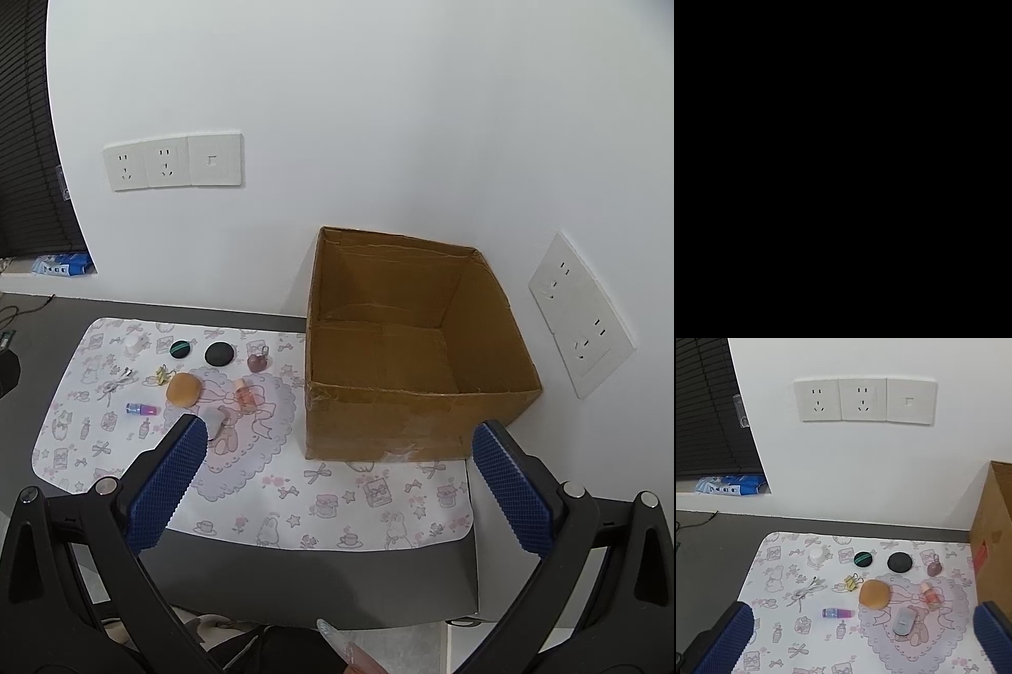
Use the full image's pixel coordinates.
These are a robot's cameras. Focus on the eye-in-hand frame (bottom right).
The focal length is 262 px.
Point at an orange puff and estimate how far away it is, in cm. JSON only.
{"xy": [875, 593], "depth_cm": 51.2}
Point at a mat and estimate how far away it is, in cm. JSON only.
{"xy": [790, 654], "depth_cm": 44.5}
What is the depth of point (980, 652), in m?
0.425
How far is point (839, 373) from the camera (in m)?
0.395
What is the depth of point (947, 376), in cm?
37.0
